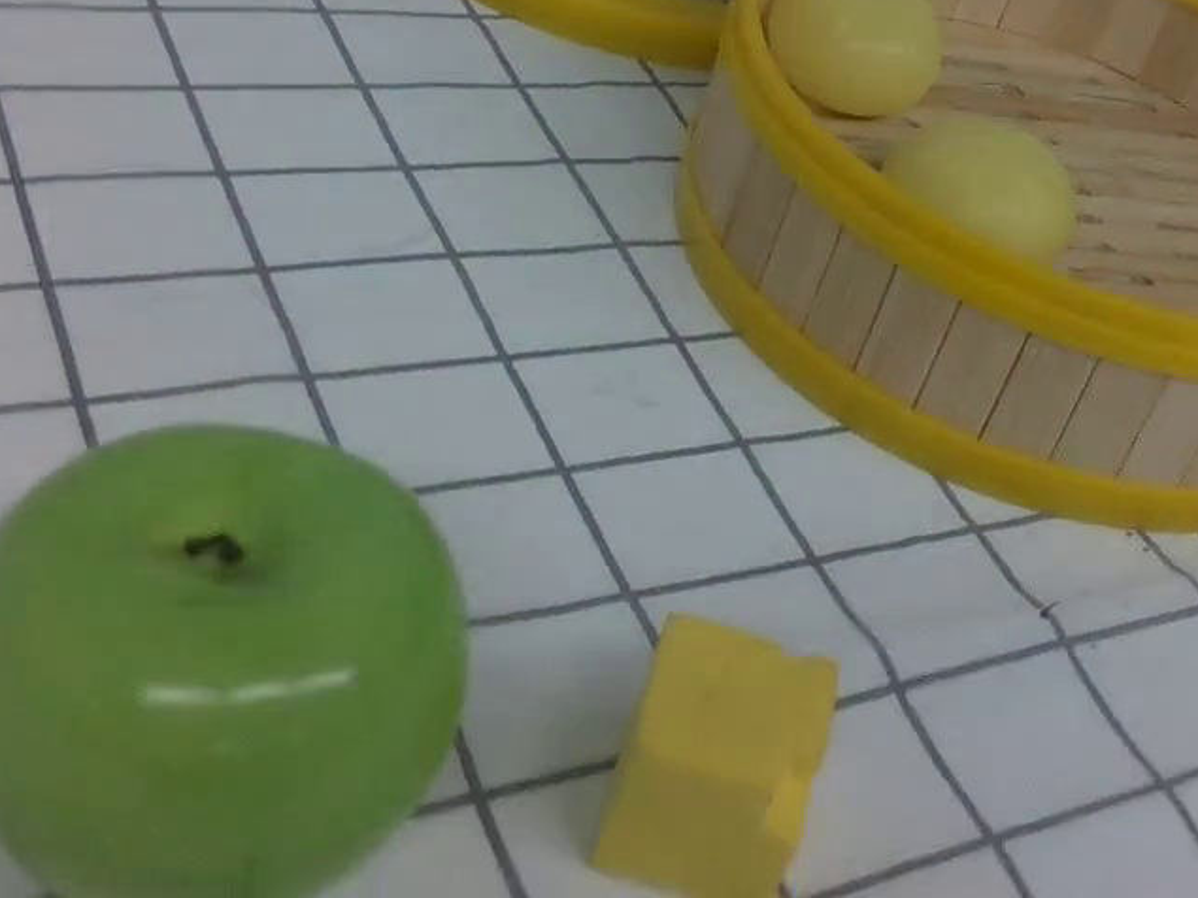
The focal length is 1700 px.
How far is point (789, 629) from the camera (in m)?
0.374
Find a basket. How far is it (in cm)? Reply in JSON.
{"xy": [1138, 391], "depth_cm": 41.3}
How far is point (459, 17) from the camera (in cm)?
54.2
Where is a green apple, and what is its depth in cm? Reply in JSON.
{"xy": [208, 617], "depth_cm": 24.8}
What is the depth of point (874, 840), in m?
0.337
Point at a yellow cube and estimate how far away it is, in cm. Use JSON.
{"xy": [719, 763], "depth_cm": 29.7}
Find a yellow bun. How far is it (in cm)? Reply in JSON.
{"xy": [853, 36], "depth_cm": 50.9}
